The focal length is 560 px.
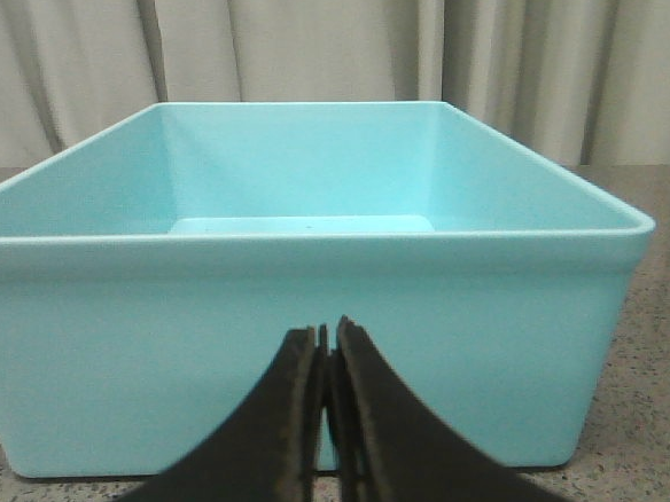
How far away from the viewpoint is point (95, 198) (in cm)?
31.5

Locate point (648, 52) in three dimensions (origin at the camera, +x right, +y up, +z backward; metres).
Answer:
(0.354, 0.225, -0.641)

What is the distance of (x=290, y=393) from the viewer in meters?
0.090

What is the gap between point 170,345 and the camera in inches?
7.42

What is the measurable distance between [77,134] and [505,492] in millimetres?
704

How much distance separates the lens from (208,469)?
0.221 feet

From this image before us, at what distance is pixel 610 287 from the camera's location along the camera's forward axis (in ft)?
0.612

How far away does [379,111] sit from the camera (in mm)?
462

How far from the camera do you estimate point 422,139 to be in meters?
0.470

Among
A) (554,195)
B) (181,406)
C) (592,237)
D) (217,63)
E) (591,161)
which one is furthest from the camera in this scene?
(591,161)

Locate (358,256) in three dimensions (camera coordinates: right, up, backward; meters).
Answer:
(0.007, -0.002, -0.176)

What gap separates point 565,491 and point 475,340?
0.237 feet

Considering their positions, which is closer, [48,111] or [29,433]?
[29,433]

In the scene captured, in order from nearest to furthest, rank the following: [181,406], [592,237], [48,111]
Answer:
1. [592,237]
2. [181,406]
3. [48,111]

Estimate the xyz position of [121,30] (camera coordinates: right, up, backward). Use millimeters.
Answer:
(-232, 240, -603)

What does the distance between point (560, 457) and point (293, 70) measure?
528 millimetres

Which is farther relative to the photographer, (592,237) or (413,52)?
(413,52)

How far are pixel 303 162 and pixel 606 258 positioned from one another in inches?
12.71

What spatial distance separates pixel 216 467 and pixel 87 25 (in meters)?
0.647

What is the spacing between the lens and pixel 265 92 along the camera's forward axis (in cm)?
65.5

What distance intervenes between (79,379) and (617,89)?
679mm

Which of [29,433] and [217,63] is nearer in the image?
[29,433]

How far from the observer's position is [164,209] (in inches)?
17.58
